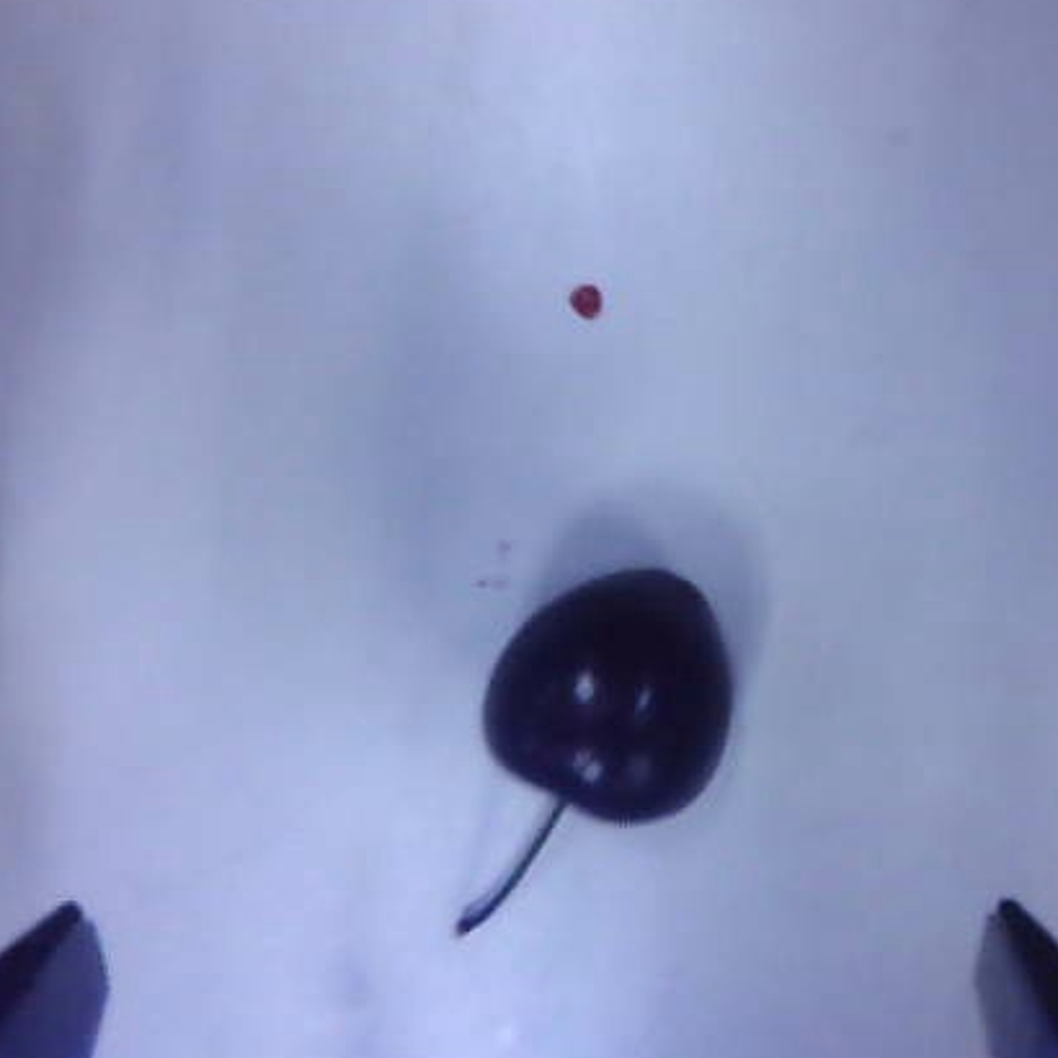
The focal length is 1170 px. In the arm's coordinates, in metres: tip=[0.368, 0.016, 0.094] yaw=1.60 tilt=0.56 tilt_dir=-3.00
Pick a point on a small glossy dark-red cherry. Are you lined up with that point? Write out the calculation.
Small glossy dark-red cherry: pixel (612, 695)
Spot straight below the gripper: (604, 774)
Error right in the picture ≈ 0.001 m
Error up in the picture ≈ 0.009 m
Picture right, in the arm's axes = (cos(yaw), sin(yaw)) = (cos(1.60), sin(1.60)) = (-0.029, 1.000)
Picture up, in the arm's axes = (-sin(yaw), cos(yaw)) = (-1.000, -0.029)
Move = error right * picture right + error up * picture up = 0.001 * (-0.029, 1.000) + 0.009 * (-1.000, -0.029) = (-0.009, 0.001) m
Goal = tip + move = (0.368, 0.016) + (-0.009, 0.001) = (0.359, 0.017) m
Distance to move = sqrt((-0.009)^2 + 0.001^2) = 0.009 m
Lined up (within 0.02 m)? 0.009 < 0.02, so yes
